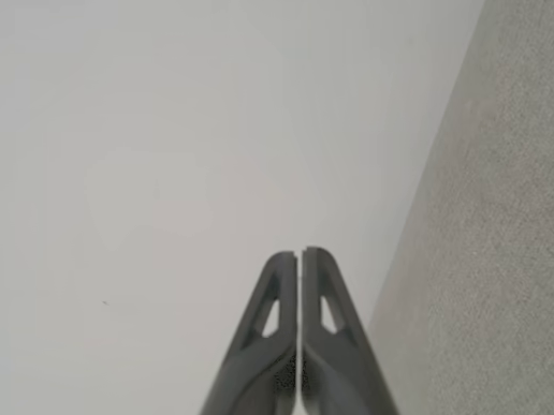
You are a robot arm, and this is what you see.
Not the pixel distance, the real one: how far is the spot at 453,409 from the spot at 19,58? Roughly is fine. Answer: 19 in
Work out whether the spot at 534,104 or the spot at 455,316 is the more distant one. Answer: the spot at 455,316
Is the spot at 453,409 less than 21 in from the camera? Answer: yes
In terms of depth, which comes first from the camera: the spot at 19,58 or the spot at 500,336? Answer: the spot at 500,336
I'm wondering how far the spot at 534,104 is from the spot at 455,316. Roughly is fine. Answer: 5 in
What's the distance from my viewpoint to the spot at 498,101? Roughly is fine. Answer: 12 in
